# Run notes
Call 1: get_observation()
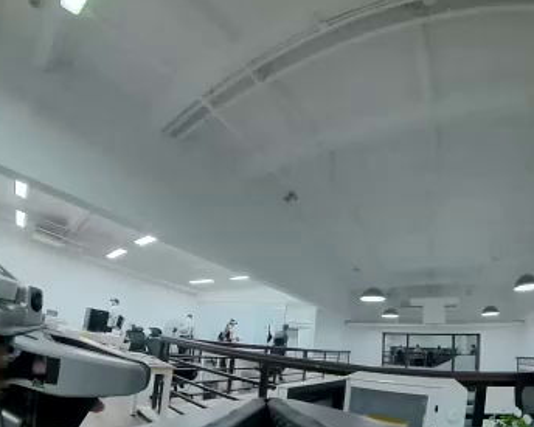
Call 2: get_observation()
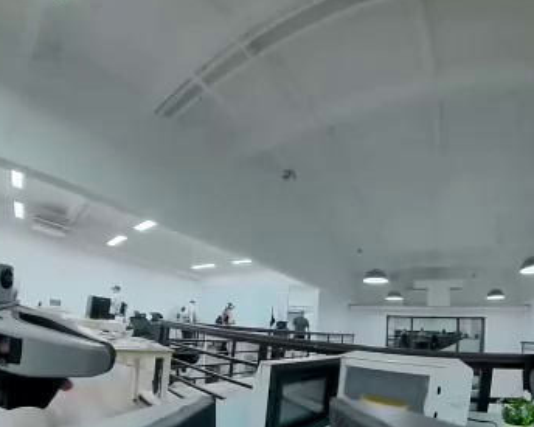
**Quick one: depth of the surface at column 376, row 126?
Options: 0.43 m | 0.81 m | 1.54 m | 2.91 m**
2.91 m

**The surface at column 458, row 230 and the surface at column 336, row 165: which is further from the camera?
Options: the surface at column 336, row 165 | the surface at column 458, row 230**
the surface at column 458, row 230

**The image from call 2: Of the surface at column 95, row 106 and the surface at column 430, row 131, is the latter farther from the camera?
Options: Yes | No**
Yes

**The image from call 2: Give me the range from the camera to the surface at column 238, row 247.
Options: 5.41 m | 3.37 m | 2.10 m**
3.37 m

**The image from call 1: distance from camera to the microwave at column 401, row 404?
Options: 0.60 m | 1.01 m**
0.60 m

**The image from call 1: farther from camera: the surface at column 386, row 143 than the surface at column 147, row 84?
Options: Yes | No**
Yes

